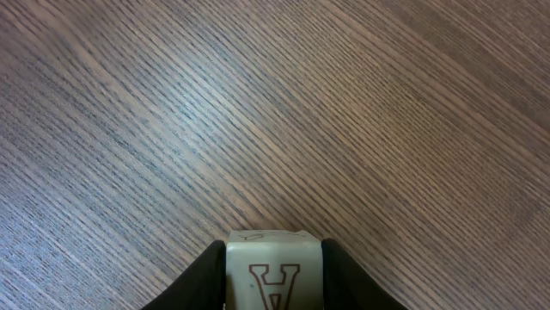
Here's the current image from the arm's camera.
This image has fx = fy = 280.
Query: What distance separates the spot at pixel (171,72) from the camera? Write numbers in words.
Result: twelve centimetres
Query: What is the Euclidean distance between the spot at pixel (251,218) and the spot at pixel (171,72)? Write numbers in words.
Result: seven centimetres
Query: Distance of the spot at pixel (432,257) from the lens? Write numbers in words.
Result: twelve centimetres
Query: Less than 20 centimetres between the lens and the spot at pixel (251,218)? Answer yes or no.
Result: yes
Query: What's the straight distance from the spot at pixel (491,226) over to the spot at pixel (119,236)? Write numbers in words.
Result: sixteen centimetres
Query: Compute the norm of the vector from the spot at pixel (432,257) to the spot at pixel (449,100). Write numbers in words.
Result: seven centimetres
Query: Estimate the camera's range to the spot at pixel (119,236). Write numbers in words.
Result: eleven centimetres
